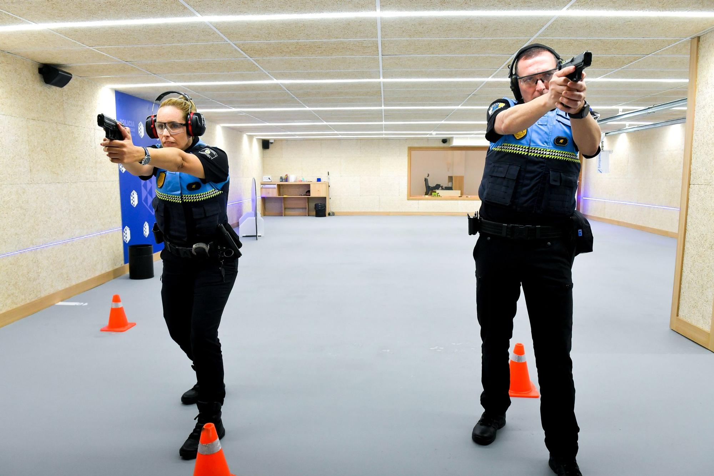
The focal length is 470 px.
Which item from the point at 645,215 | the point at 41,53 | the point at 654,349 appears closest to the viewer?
the point at 654,349

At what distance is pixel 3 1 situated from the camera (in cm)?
301

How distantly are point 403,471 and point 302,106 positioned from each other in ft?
22.7

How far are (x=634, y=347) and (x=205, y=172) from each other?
3297 mm

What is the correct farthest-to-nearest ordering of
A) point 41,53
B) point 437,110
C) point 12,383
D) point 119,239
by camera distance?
1. point 437,110
2. point 119,239
3. point 41,53
4. point 12,383

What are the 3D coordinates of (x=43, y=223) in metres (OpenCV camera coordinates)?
(-3.12, -0.14, 4.66)

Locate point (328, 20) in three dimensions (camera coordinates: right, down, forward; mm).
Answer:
(-212, -1626, 3504)

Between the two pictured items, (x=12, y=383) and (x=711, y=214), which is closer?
(x=12, y=383)

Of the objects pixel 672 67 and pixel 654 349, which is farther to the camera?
pixel 672 67

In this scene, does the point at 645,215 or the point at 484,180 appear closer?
the point at 484,180

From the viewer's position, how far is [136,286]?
5.49m

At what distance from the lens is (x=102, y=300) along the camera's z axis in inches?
191

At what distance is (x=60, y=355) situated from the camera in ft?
11.0

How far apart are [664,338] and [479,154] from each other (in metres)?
16.9

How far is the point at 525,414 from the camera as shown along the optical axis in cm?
249

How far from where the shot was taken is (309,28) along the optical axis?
145 inches

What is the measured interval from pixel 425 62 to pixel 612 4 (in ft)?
6.41

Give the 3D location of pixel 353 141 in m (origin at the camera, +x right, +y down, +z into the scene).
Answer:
(-0.11, -3.21, 15.51)

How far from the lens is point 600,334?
3.80 metres

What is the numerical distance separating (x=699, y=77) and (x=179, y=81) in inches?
209

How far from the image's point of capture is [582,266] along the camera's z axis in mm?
6645

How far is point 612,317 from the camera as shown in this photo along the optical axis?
4.28m

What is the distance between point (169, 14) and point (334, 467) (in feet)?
10.4
